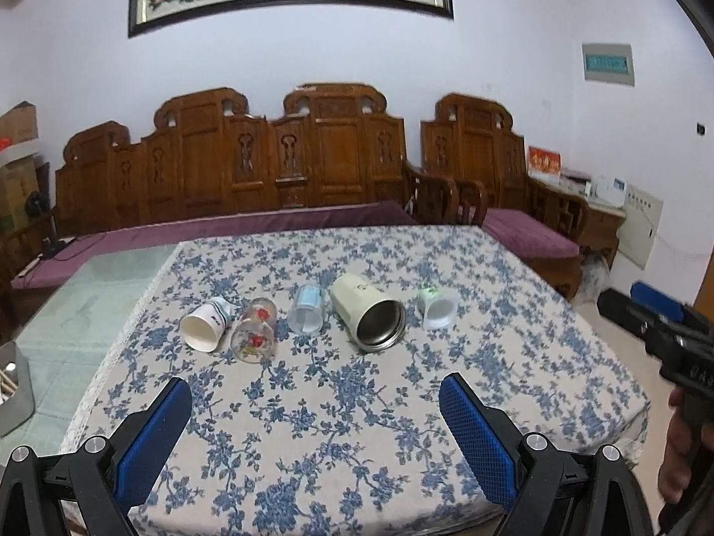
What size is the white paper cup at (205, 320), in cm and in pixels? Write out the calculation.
Physical size: about 10.2 cm
Opposite edges: (191, 348), (219, 296)
Size in pixels = sqrt((219 - 191)^2 + (348 - 296)^2) = 59 px
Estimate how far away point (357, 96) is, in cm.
134.1
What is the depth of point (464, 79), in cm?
128.7
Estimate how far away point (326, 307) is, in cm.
58.8
